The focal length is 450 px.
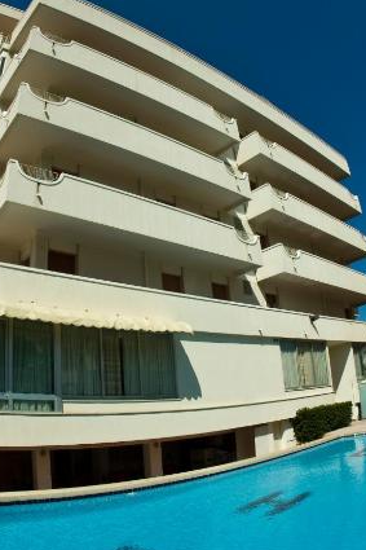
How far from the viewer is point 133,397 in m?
16.3

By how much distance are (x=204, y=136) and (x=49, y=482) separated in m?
18.2

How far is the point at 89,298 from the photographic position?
1572 cm

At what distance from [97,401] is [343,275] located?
73.1ft

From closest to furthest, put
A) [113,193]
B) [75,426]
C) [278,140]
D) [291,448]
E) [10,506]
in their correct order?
[10,506] → [75,426] → [113,193] → [291,448] → [278,140]

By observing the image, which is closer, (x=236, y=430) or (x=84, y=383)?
(x=84, y=383)

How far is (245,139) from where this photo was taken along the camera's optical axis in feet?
92.2

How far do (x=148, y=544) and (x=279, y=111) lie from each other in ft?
93.5

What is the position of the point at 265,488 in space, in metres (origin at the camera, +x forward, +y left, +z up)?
(14.28, -2.49, -6.52)

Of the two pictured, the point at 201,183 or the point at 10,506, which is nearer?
the point at 10,506

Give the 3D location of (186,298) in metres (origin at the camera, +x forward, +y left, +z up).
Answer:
(19.01, -0.12, -0.96)

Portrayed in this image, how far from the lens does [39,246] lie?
661 inches

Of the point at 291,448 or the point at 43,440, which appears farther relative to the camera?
the point at 291,448

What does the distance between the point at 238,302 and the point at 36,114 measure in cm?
1302

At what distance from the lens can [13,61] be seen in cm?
1965

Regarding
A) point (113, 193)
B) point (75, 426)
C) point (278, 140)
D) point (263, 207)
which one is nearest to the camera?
point (75, 426)

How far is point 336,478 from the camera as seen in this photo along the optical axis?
15.0 metres

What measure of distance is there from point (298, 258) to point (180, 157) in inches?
405

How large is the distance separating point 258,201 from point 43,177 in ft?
45.4

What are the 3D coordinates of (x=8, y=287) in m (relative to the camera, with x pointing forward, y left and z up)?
(13.75, 5.45, -0.40)

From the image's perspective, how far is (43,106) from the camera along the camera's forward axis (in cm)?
1672

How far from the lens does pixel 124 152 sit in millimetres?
18825

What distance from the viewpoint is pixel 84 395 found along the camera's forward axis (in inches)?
589
